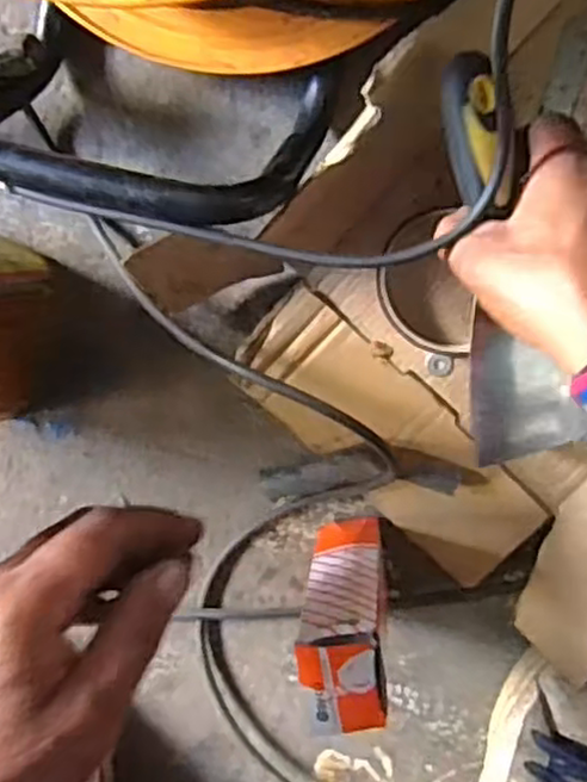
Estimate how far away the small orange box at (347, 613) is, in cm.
43.2
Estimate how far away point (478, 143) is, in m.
0.393
